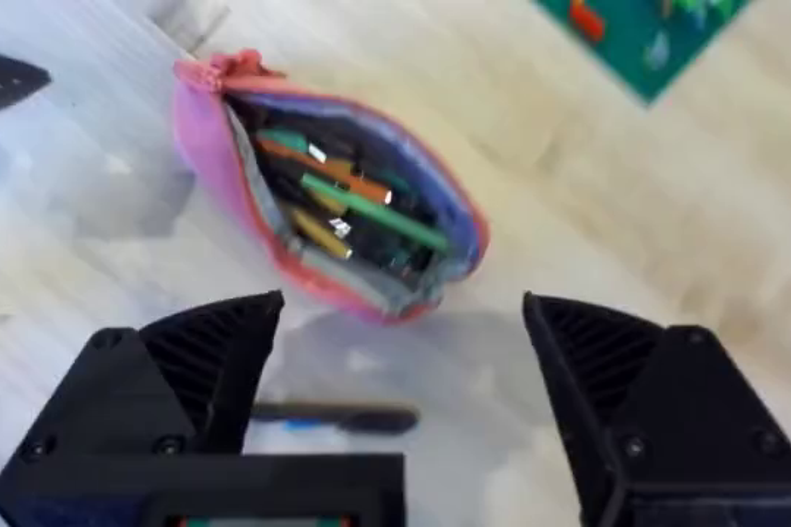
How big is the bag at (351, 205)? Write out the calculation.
Real span: about 19.6 cm
Opposite edges: (208, 62), (442, 296)
Span in the image = sqrt((442 - 208)^2 + (296 - 62)^2) = 331 px
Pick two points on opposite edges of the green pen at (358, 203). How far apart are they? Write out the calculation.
Real span: about 10.4 cm
Opposite edges: (304, 177), (448, 246)
Span in the image = sqrt((448 - 304)^2 + (246 - 177)^2) = 160 px
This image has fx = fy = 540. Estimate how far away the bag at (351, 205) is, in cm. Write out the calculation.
Distance from the camera = focal length * real span / span in the image = 540 * 19.6 / 331 = 32.0 cm
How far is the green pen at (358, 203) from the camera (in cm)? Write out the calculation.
Distance from the camera = focal length * real span / span in the image = 540 * 10.4 / 160 = 35.1 cm
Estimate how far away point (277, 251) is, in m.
0.30
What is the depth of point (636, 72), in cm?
41.2
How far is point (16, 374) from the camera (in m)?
0.36
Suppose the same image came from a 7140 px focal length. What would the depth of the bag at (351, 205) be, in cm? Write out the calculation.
Distance from the camera = focal length * real span / span in the image = 7140 * 19.6 / 331 = 422.8 cm
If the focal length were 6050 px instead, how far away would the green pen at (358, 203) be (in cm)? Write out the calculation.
Distance from the camera = focal length * real span / span in the image = 6050 * 10.4 / 160 = 393.2 cm
